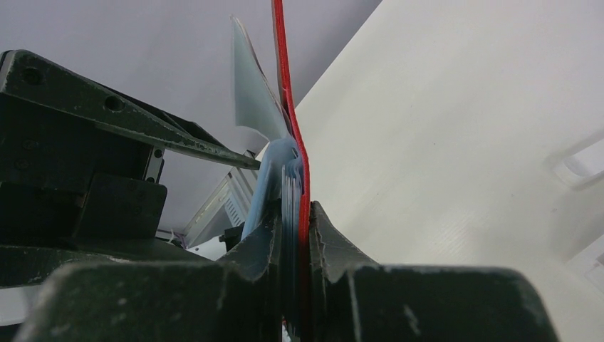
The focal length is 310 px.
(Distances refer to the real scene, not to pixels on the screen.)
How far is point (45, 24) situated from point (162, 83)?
17.6 cm

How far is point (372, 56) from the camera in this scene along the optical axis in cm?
59.6

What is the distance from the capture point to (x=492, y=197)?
0.39 metres

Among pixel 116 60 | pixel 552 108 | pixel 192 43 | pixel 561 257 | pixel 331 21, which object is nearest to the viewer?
pixel 561 257

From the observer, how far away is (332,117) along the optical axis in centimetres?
61.0

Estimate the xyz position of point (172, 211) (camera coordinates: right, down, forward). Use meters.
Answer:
(-0.320, 0.099, 0.765)

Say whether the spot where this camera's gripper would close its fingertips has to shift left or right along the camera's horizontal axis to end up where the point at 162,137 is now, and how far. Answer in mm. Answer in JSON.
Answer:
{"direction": "left", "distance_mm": 70}

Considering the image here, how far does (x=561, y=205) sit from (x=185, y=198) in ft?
2.34

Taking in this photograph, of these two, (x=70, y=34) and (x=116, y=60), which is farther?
(x=116, y=60)

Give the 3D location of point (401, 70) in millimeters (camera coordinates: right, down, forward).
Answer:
(178, -180, 542)

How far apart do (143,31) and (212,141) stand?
0.43 meters

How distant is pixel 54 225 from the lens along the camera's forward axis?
168 millimetres

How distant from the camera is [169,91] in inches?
23.00

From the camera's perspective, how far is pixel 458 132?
44.4 cm

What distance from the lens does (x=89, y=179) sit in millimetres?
171

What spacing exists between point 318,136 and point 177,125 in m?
0.45

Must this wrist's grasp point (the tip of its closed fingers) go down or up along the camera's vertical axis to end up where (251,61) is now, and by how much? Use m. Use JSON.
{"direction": "up", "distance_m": 0.066}

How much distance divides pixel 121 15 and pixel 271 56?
26.9cm

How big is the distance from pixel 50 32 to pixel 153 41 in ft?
0.46

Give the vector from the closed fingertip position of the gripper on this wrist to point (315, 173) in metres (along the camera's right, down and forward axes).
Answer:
(0.030, -0.014, 0.442)

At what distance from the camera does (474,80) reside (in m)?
0.45

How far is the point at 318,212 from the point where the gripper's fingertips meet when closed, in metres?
0.03

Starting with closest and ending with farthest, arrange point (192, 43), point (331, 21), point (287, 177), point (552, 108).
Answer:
point (287, 177), point (552, 108), point (192, 43), point (331, 21)

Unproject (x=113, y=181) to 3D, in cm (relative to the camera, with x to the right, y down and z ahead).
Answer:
(-11.1, 0.5, 18.2)

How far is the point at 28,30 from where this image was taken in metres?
0.44

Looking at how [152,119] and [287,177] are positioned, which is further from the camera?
[152,119]

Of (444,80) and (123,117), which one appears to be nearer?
(123,117)
